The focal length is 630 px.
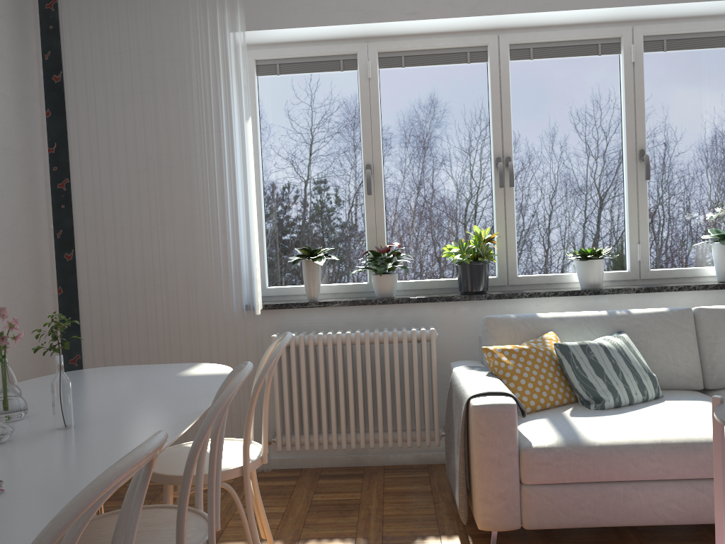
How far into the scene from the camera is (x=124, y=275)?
3.49 metres

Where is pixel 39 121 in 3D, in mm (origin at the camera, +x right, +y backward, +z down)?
(-1811, -3518, -905)

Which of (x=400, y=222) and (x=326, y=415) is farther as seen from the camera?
(x=400, y=222)

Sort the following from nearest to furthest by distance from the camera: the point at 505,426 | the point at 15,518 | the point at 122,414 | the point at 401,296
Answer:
the point at 15,518, the point at 122,414, the point at 505,426, the point at 401,296

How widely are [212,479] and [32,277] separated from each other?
8.02 feet

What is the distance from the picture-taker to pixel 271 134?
3740 mm

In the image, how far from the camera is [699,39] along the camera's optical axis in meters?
3.60

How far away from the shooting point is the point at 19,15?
133 inches

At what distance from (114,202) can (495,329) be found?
2159 mm

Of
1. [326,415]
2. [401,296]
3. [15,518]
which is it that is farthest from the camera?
[401,296]

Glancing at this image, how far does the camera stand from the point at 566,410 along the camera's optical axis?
2713 mm

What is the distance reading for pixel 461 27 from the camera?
3562 mm

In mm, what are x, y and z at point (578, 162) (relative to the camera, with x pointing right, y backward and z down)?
(1264, -3668, -703)

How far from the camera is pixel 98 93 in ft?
11.3

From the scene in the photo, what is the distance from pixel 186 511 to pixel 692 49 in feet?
12.1

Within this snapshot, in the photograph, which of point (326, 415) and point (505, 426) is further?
point (326, 415)

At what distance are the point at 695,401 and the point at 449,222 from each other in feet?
5.27

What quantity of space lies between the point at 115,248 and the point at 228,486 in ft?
6.37

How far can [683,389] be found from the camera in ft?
10.0

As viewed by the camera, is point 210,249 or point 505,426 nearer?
point 505,426

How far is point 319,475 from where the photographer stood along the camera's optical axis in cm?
340

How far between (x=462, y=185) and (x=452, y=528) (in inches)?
76.2

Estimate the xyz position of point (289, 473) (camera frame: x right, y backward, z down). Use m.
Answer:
(-0.40, -3.46, 1.05)
